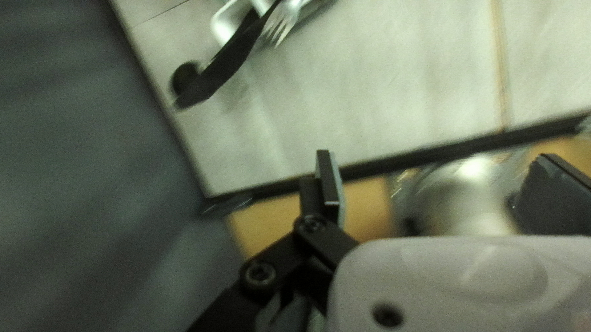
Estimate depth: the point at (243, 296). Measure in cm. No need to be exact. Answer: Close to 9 cm.
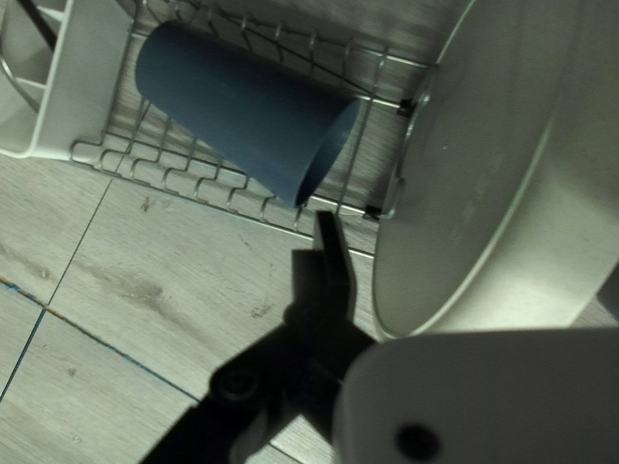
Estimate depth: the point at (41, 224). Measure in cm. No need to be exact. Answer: Close to 41 cm.
